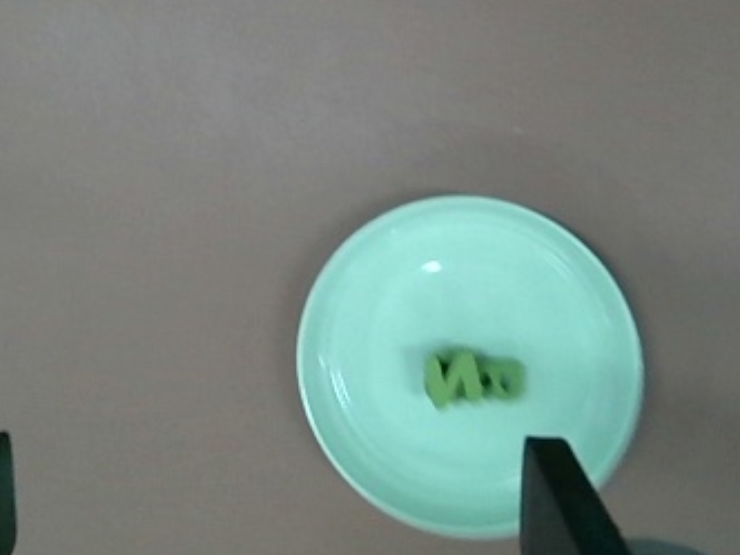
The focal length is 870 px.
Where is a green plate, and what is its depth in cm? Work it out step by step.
Position in the image: (480, 273)
Opposite edges: (321, 447), (611, 280)
Size in the image = √((611 - 321)² + (447 - 280)²) = 335 px
Actual size ≈ 20.0 cm
Distance = focal length · actual size / size in the image = 870 · 20.0 / 335 = 51.9 cm
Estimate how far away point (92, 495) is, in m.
0.58
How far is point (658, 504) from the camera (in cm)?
51.4
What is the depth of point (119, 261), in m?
0.58
